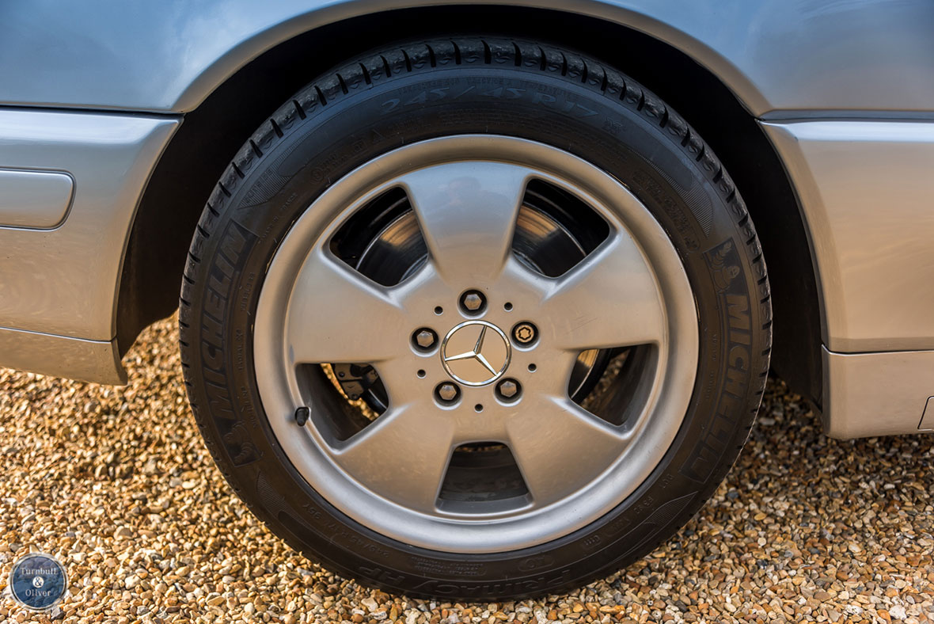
(1) At what distance from the camera does the car wheel at pixel column 475, row 317 appear? Give it in mm.
Solution: ~1068 mm.
(2) Give me the direct distance from the wheel spoke at pixel column 468, row 216 to the spot at pixel column 814, row 536. Give it in mm.
Solution: ~616 mm.
(3) Depth to the spot at pixel column 522, row 142, please. Give it in mm.
Solution: ~1027 mm.
(4) Roughly how far is the black rubber tire at pixel column 473, row 107 from the silver alloy wheel at pixel column 410, row 374 in the actual scene? Give it in mm.
Solution: ~295 mm.
(5) Looking at this photo, what's the depth of the wheel center cap at pixel column 476, row 353? Give it in mm.
Solution: ~1076 mm.
(6) From the camera's point of view, which is nearer: the silver alloy wheel at pixel column 410, row 374 or the spot at pixel column 814, row 536?
Solution: The silver alloy wheel at pixel column 410, row 374.
(7) I'd like the distance from the camera to the wheel spoke at pixel column 468, row 216. Give it in mm.
Solution: ~1050 mm.
(8) distance the spot at pixel column 652, row 164 and the car wheel at pixel column 475, row 317
Give it in mm.
Solution: ~245 mm.
